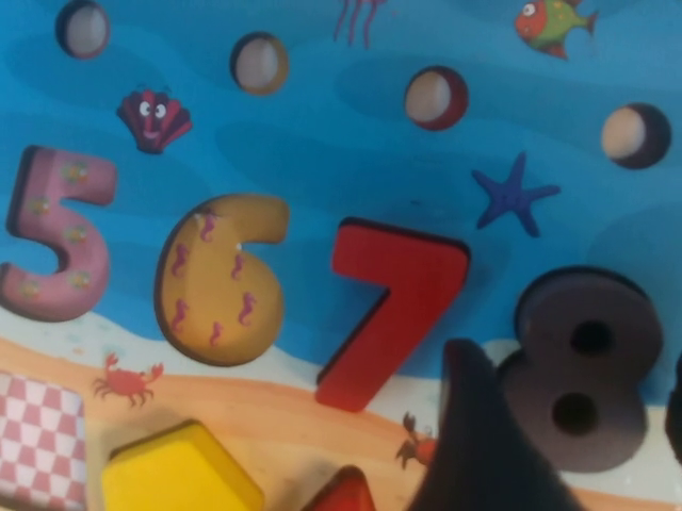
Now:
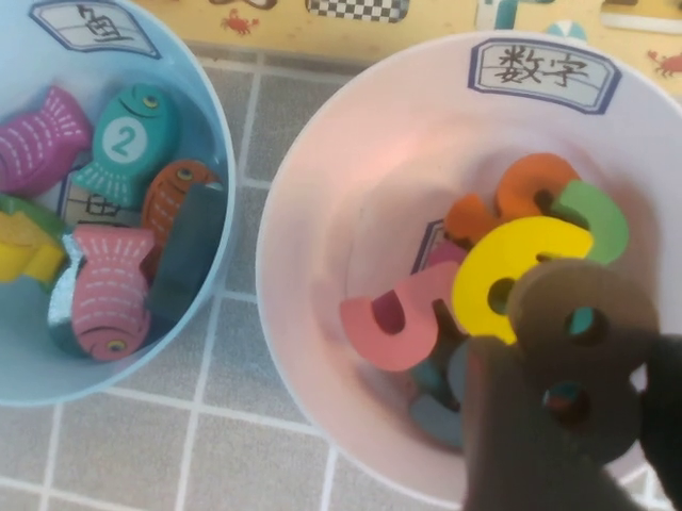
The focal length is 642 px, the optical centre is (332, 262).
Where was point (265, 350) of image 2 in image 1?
out of view
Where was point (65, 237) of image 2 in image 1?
out of view
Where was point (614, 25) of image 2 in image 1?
out of view
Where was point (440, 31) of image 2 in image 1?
out of view
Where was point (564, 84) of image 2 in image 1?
out of view
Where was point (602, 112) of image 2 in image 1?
out of view
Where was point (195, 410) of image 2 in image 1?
out of view
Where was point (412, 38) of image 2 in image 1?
out of view
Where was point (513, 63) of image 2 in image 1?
out of view
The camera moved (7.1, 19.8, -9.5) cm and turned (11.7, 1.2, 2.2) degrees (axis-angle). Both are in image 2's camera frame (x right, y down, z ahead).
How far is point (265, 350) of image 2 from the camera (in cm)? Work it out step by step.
Same point in image 1: out of view, so can't triangulate
Depth by eye ~ 21.4 cm
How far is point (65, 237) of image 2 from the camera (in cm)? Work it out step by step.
Same point in image 1: out of view, so can't triangulate
Depth by eye ~ 19.8 cm
